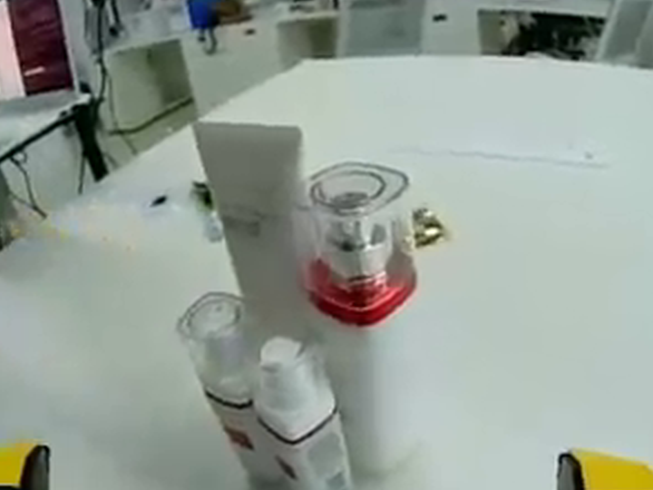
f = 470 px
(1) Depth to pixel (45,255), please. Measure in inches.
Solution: 20.6 in
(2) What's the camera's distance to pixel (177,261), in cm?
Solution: 46.5 cm
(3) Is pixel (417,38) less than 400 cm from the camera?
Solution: yes
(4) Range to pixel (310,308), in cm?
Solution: 19.5 cm
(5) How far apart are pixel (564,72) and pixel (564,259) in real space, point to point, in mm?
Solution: 706 mm
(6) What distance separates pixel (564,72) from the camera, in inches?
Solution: 34.6 in
